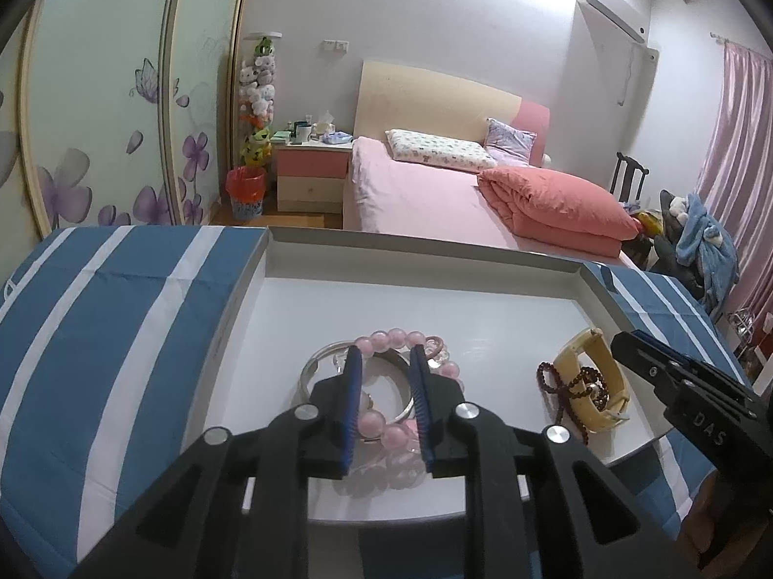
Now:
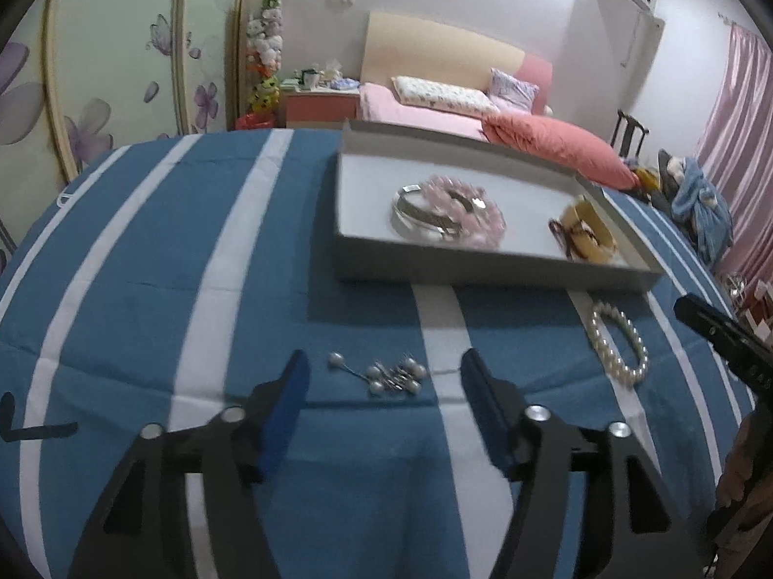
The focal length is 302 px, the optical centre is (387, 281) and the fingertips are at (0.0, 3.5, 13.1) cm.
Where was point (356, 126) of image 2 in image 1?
[284, 237]
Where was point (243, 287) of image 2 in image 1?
[117, 489]
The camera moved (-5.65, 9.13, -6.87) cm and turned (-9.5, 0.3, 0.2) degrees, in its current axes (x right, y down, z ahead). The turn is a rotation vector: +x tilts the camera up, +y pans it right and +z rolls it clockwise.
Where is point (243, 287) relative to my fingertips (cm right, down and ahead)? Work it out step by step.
Match in image 1: (117, 489)
Lens distortion: too large to triangulate
Estimated depth ≈ 16.4 cm
Right of the camera ≈ -8.5 cm
Down from the camera ≈ 0.3 cm
Offset = (right, down, depth) - fingertips = (-8.5, 0.3, 16.4) - (0.0, 3.5, 13.1) = (-8.5, -3.2, 3.3) cm
Between the fingers? no
